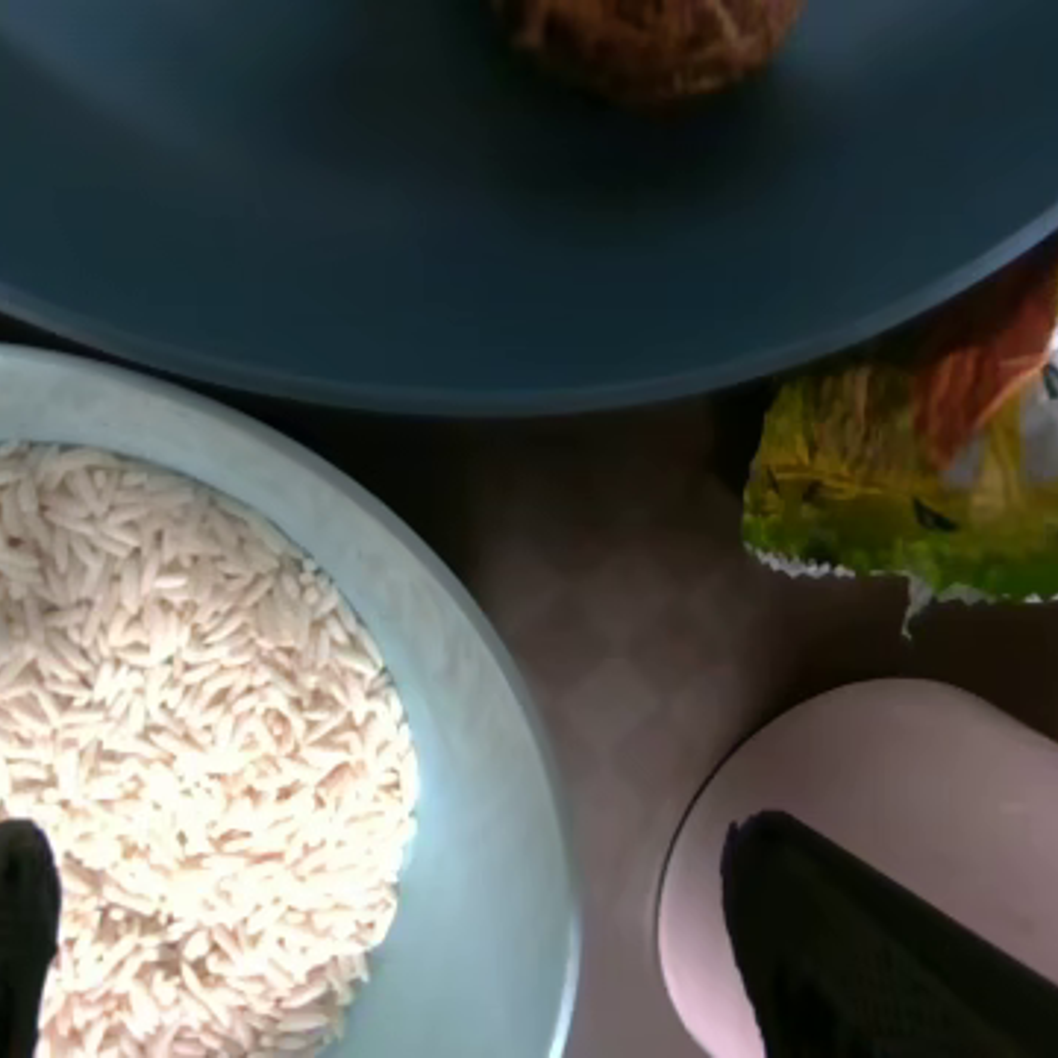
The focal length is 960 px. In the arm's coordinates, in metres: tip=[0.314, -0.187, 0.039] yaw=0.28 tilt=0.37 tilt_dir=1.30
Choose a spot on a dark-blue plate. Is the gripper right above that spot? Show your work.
Dark-blue plate: pixel (283, 192)
Spot straight below the gripper: (343, 768)
Offset right in the image ≈ -0.007 m
Offset up in the image ≈ 0.070 m
Image right, in the arm's axes = (cos(yaw), sin(yaw)) = (cos(0.28), sin(0.28)) = (0.961, 0.276)
Image up, in the arm's axes = (-sin(yaw), cos(yaw)) = (-0.276, 0.961)
Move = offset right × image right + offset up × image up = -0.007 × (0.961, 0.276) + 0.070 × (-0.276, 0.961) = (-0.026, 0.065) m
Target = tip + move = (0.314, -0.187) + (-0.026, 0.065) = (0.288, -0.122) m
Distance to move = √((-0.026)² + 0.065²) = 0.070 m
Lined up (within 0.02 m)? 0.070 ≥ 0.02, so no
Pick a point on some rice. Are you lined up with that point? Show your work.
Rice: pixel (22, 636)
Spot straight below the gripper: (343, 768)
Offset right in the image ≈ -0.039 m
Offset up in the image ≈ 0.017 m
Image right, in the arm's axes = (cos(yaw), sin(yaw)) = (cos(0.28), sin(0.28)) = (0.961, 0.276)
Image up, in the arm's axes = (-sin(yaw), cos(yaw)) = (-0.276, 0.961)
Move = offset right × image right + offset up × image up = -0.039 × (0.961, 0.276) + 0.017 × (-0.276, 0.961) = (-0.042, 0.006) m
Target = tip + move = (0.314, -0.187) + (-0.042, 0.006) = (0.272, -0.181) m
Distance to move = √((-0.042)² + 0.006²) = 0.042 m
Lined up (within 0.02 m)? 0.042 ≥ 0.02, so no
